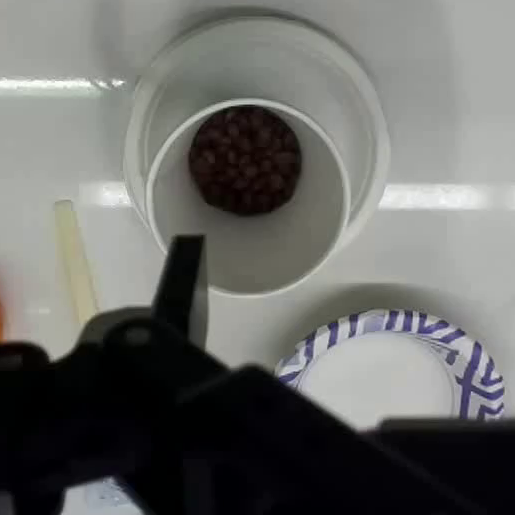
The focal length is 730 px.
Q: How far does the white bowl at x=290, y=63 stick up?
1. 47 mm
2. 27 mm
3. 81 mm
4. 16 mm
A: 1
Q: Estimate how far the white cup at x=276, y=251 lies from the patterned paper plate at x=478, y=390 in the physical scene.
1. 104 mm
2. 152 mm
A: 2
